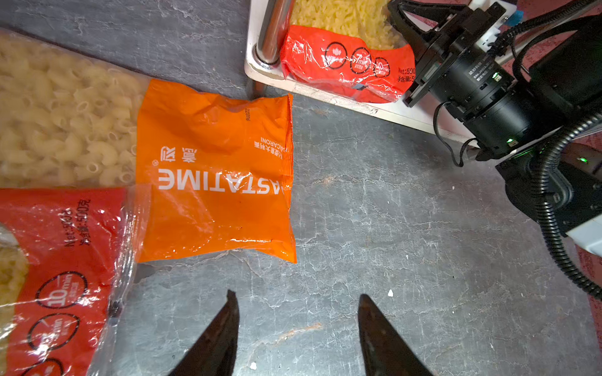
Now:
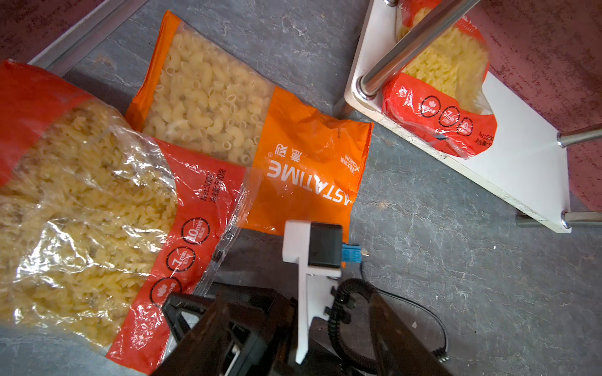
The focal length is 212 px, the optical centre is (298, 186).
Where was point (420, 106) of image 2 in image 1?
[325, 58]
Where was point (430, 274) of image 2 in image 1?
[395, 236]
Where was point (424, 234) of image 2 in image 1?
[380, 197]
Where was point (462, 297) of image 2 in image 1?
[432, 248]
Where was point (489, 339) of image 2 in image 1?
[468, 278]
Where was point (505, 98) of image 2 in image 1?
hidden
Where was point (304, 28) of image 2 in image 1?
[189, 7]
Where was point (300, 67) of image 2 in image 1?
[194, 53]
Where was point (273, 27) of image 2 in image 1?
[148, 13]
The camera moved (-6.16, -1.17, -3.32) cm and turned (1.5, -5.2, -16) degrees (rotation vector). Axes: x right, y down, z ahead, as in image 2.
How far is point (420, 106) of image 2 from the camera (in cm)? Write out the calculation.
Same point in image 1: (325, 58)
Lens distortion: small, but non-square pixels can throw off triangulation
Depth by eye: about 23.4 cm
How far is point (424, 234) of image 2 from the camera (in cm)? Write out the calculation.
Same point in image 1: (380, 197)
Lens distortion: small
Without the rotation = (380, 197) rotated by (-1.5, 5.2, 16) degrees = (396, 229)
Parallax in x = 396 - 424 = -28 px
Pixels from centre = 396 - 298 = 98 px
Depth = (focal length * move right - pixels from centre * move ahead) / parallax = (212 * (-6.16) - 98 * (-3.32)) / (-28) = (-1305.92 - (-325.36)) / (-28) = -980.56 / (-28) = 35.0 cm
